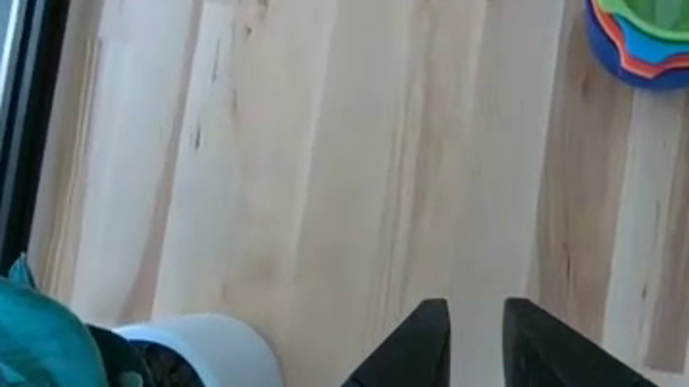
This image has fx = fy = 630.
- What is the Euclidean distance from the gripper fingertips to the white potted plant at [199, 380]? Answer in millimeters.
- approx. 239 millimeters
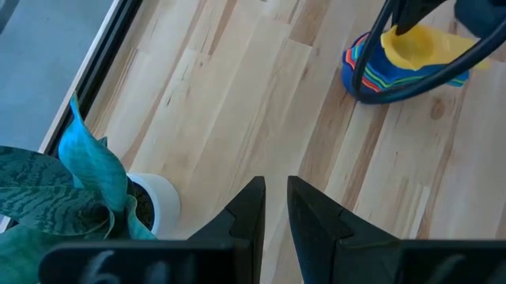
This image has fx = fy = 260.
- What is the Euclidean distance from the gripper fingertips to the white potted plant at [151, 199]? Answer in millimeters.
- approx. 225 millimeters
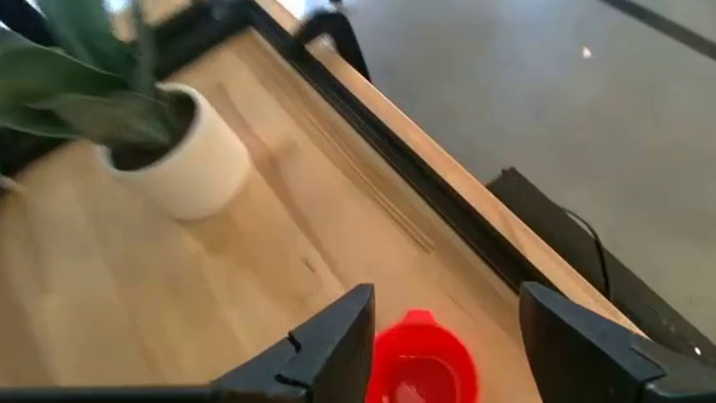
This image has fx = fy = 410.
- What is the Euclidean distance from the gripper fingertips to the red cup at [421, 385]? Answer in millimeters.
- approx. 192 millimeters
